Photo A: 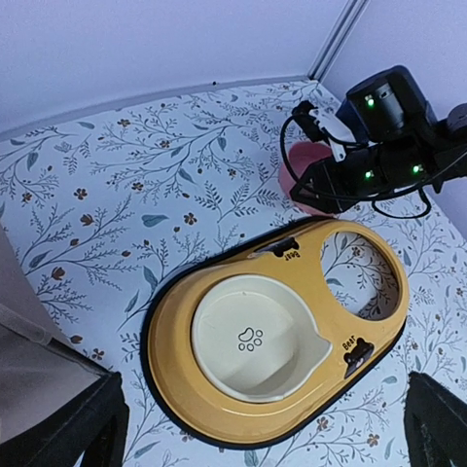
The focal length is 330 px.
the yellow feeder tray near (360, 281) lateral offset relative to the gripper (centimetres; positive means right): 13.2
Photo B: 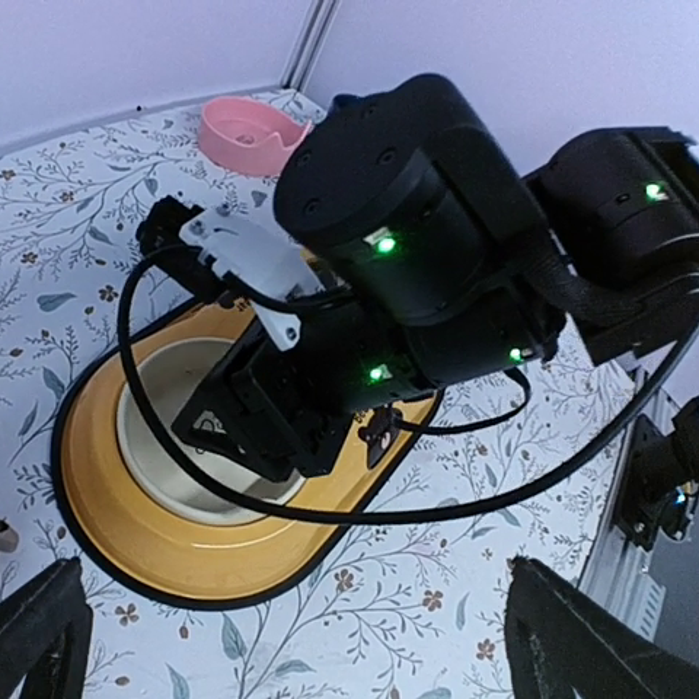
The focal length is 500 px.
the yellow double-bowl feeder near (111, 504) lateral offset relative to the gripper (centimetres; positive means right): -10.6
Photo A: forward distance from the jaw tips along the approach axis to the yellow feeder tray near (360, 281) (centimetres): 31.1
